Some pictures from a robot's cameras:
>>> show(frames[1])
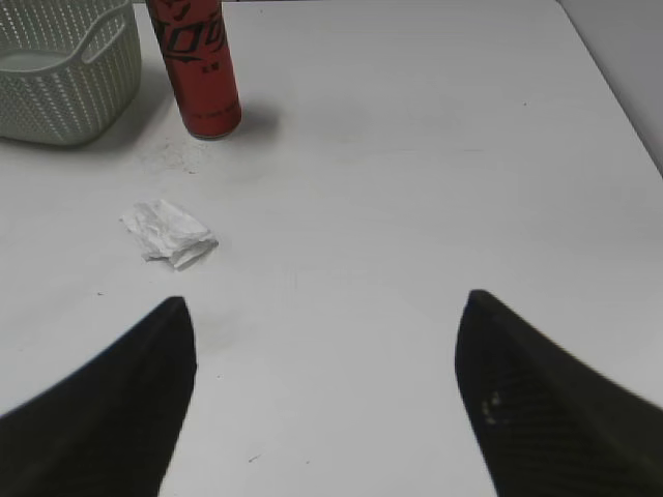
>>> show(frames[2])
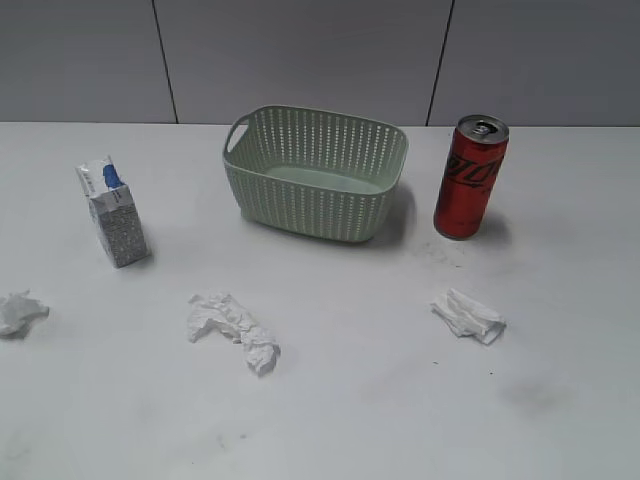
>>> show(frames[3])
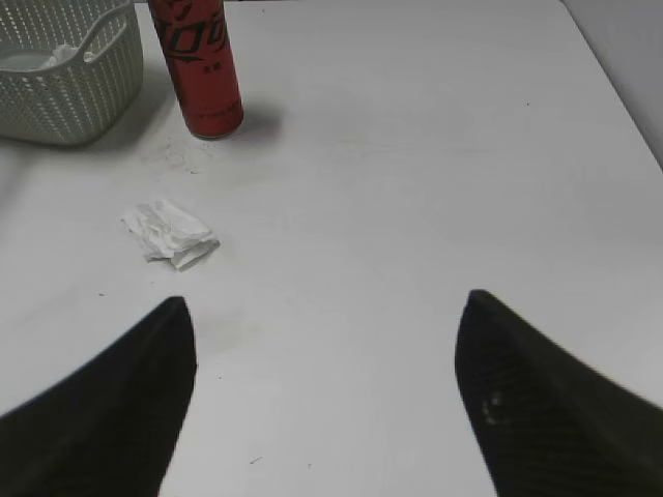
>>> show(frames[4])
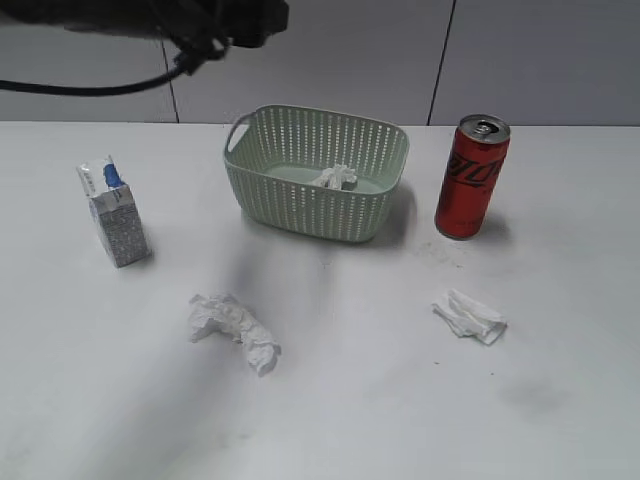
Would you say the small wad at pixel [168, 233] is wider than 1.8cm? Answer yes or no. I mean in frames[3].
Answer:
Yes
